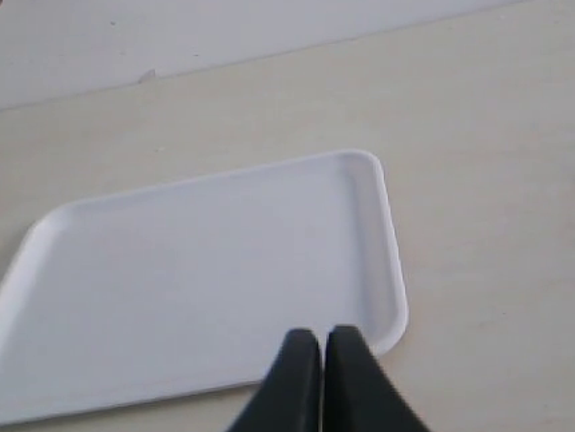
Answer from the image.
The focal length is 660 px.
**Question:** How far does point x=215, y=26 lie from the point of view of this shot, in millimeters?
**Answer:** 645 mm

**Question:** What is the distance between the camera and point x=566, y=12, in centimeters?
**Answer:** 57.4 cm

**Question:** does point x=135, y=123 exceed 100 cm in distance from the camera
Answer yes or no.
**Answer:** no

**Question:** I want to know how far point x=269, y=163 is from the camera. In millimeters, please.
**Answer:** 499 mm

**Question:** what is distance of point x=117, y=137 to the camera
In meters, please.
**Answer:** 0.600 m

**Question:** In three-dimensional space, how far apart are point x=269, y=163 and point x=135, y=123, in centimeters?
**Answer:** 17.6 cm

